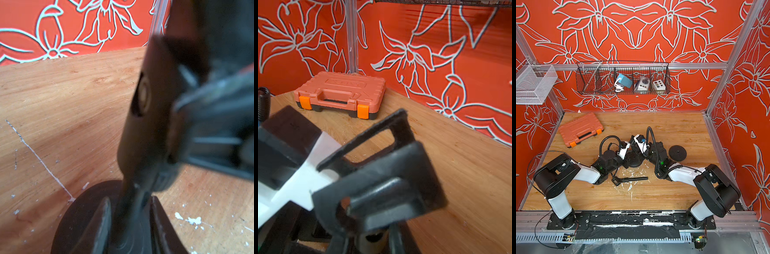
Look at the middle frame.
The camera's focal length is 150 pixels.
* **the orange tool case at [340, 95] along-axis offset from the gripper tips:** 15.5 inches
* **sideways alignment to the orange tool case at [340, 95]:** left by 4.2 inches
